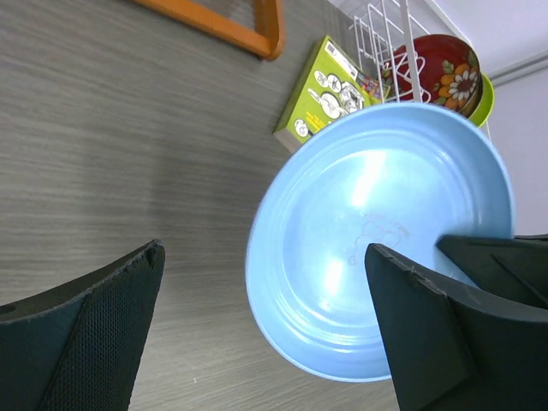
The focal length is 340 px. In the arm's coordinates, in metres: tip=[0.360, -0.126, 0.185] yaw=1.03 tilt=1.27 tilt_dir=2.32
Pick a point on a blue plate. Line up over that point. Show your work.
Blue plate: pixel (398, 175)
Where the gripper would land: (131, 275)
Gap right in the picture ≈ 0.119 m
Gap up in the picture ≈ 0.064 m
Picture right, in the arm's axes = (cos(yaw), sin(yaw)) = (cos(1.03), sin(1.03)) = (0.515, 0.857)
Picture up, in the arm's axes = (-sin(yaw), cos(yaw)) = (-0.857, 0.515)
Move = gap right × picture right + gap up × picture up = 0.119 × (0.515, 0.857) + 0.064 × (-0.857, 0.515) = (0.006, 0.135) m
Goal = tip + move = (0.360, -0.126) + (0.006, 0.135) = (0.366, 0.009) m
Distance to move = √(0.006² + 0.135²) = 0.135 m
Lined up before the move (within 0.02 m)? 0.135 ≥ 0.02, so no
